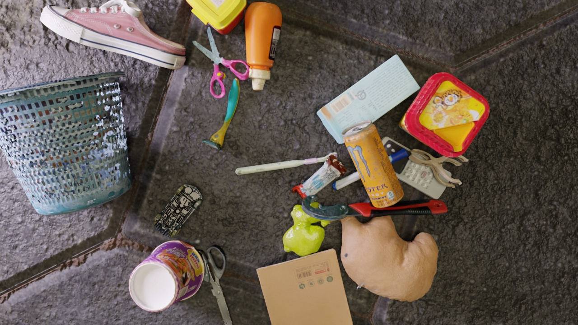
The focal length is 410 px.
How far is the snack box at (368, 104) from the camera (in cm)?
74.7
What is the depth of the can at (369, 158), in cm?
70.9
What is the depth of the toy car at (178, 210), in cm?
75.1
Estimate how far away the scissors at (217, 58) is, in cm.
74.0
